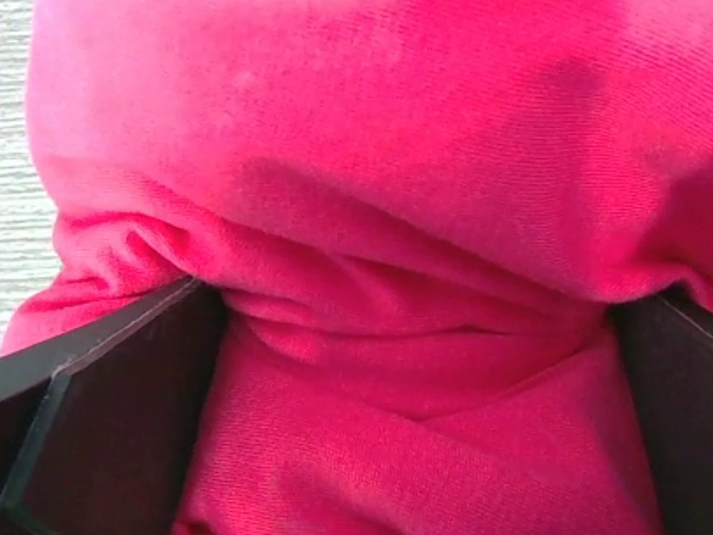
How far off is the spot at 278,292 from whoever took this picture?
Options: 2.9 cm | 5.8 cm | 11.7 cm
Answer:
11.7 cm
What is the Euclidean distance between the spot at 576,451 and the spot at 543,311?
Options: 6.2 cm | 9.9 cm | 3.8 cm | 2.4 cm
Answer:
2.4 cm
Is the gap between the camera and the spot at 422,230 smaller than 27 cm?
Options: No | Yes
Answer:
Yes
